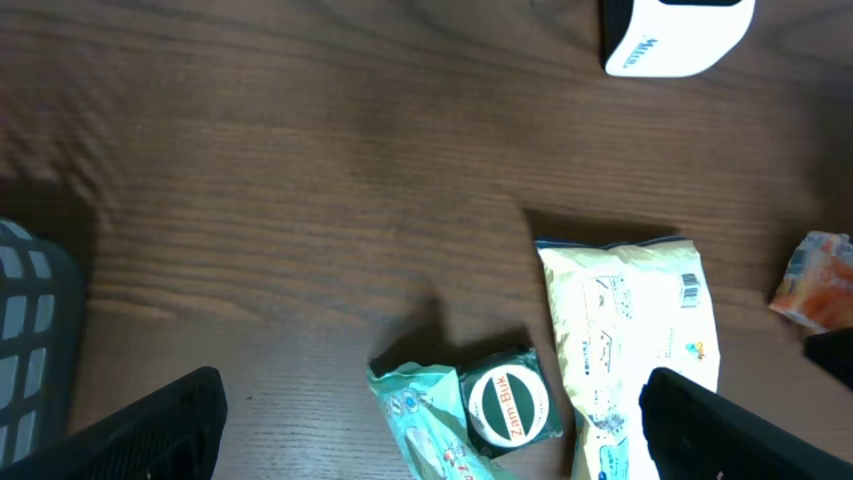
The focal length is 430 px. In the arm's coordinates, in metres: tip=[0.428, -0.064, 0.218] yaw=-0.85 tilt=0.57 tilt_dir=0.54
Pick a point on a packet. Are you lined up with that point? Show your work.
Packet: pixel (629, 298)
Going straight down, the gripper lands at: (392, 319)
Offset right in the image: about 0.149 m
Offset up in the image: about 0.018 m
Image right, in the arm's axes = (cos(yaw), sin(yaw)) = (cos(-0.85), sin(-0.85)) = (0.660, -0.751)
Image up, in the arm's axes = (-sin(yaw), cos(yaw)) = (0.751, 0.660)
Move = offset right * image right + offset up * image up = 0.149 * (0.660, -0.751) + 0.018 * (0.751, 0.660) = (0.112, -0.100) m
Goal = tip + move = (0.428, -0.064) + (0.112, -0.100) = (0.540, -0.164) m
Length of the move = sqrt(0.112^2 + (-0.100)^2) = 0.150 m
Lined up (within 0.02 m)? 0.150 >= 0.02, so no
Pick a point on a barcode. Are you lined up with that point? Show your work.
Barcode: pixel (688, 279)
Going straight down, the gripper lands at: (392, 319)
Offset right in the image: about 0.199 m
Offset up in the image: about 0.030 m
Image right, in the arm's axes = (cos(yaw), sin(yaw)) = (cos(-0.85), sin(-0.85)) = (0.660, -0.751)
Image up, in the arm's axes = (-sin(yaw), cos(yaw)) = (0.751, 0.660)
Move = offset right * image right + offset up * image up = 0.199 * (0.660, -0.751) + 0.030 * (0.751, 0.660) = (0.154, -0.130) m
Goal = tip + move = (0.428, -0.064) + (0.154, -0.130) = (0.582, -0.194) m
Length of the move = sqrt(0.154^2 + (-0.130)^2) = 0.202 m
Lined up (within 0.02 m)? 0.202 >= 0.02, so no
